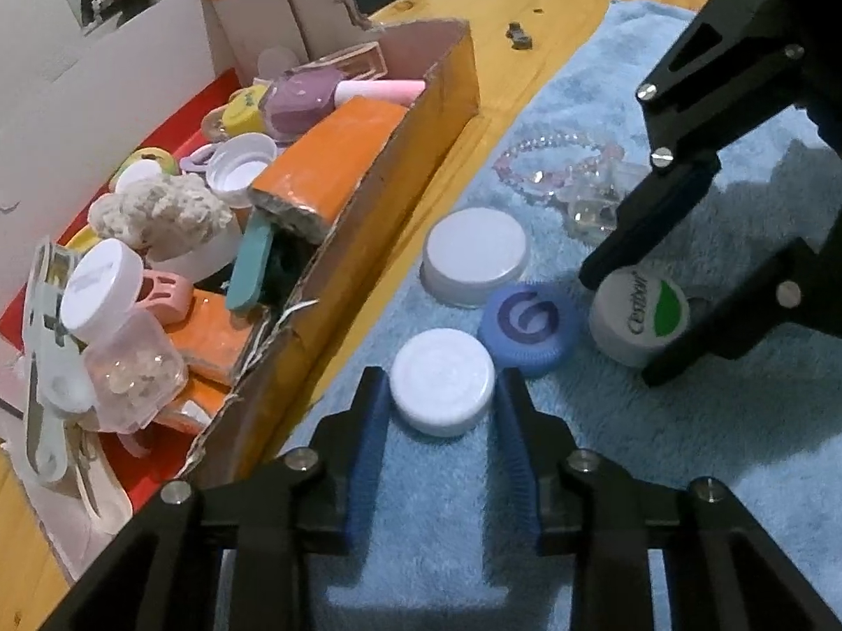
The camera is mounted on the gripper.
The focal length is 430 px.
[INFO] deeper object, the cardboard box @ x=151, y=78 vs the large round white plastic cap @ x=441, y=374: the cardboard box
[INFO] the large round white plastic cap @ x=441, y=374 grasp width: 3 cm
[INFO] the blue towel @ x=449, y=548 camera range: 10 cm
